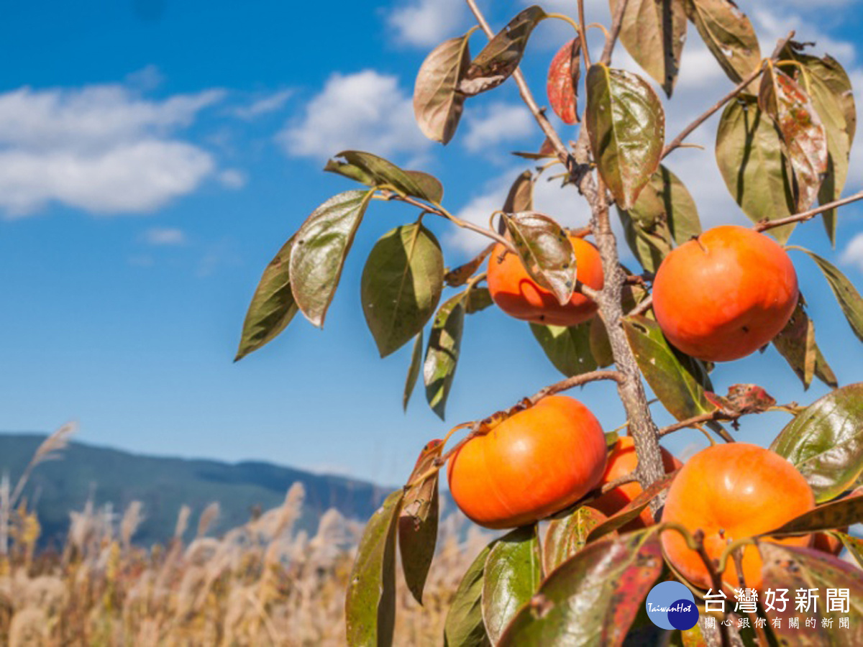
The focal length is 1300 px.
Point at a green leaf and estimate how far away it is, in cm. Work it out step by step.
Position in the image: (419, 521)
Endpoints: (414, 597), (430, 441)
Apparent size = √((430 − 414)² + (597 − 441)²) = 157 px
Actual size ≈ 7.9 cm
Depth = focal length × actual size ÷ apparent size = 1300 × 7.9 ÷ 157 = 65.4 cm
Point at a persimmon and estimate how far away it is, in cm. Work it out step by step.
Position in the image: (528, 464)
Endpoints: (456, 502), (600, 428)
Apparent size = √((600 − 456)² + (502 − 428)²) = 162 px
Actual size ≈ 7.8 cm
Depth = focal length × actual size ÷ apparent size = 1300 × 7.8 ÷ 162 = 62.6 cm
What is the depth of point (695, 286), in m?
0.644
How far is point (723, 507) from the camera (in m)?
0.564
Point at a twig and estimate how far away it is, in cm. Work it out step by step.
Position in the image: (724, 98)
Endpoints: (661, 155), (793, 36)
Apparent size = √((793 − 661)² + (155 − 36)²) = 178 px
Actual size ≈ 9.9 cm
Depth = focal length × actual size ÷ apparent size = 1300 × 9.9 ÷ 178 = 72.3 cm
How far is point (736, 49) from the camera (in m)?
0.780
